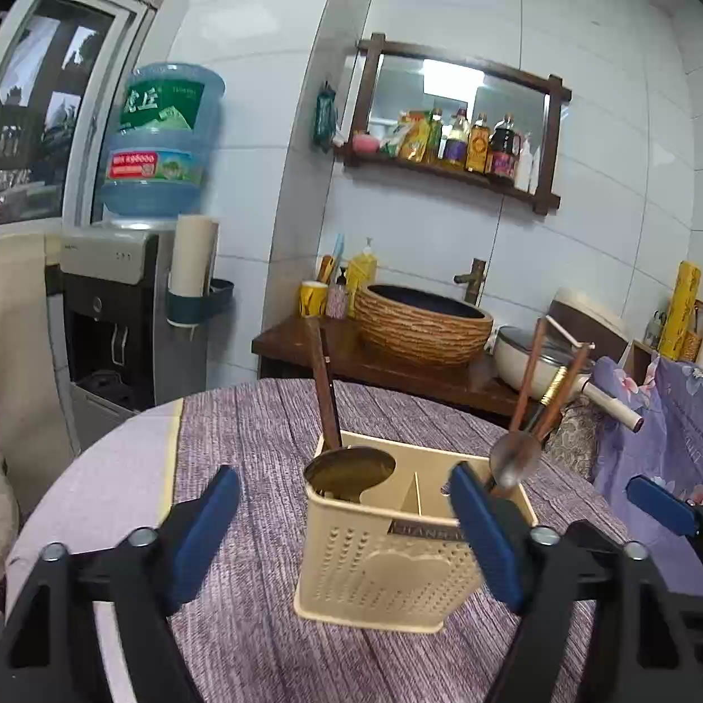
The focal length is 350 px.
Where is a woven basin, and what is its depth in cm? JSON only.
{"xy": [420, 325], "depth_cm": 75.1}
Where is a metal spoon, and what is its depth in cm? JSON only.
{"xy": [338, 472], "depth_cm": 16.4}
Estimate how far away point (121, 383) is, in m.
0.770
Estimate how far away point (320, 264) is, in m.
1.162
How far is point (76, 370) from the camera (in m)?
0.709
